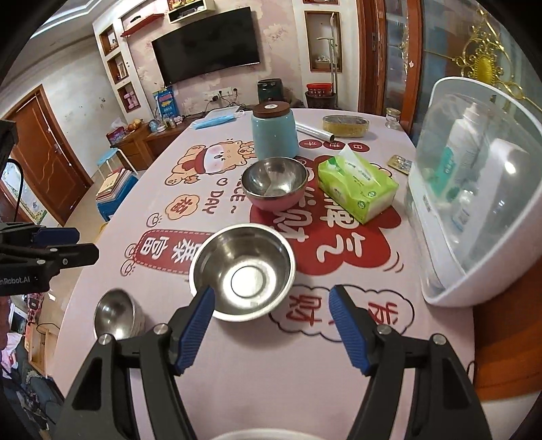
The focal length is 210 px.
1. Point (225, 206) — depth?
423 mm
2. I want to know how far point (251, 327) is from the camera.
271 mm
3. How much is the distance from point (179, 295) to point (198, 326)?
262 mm
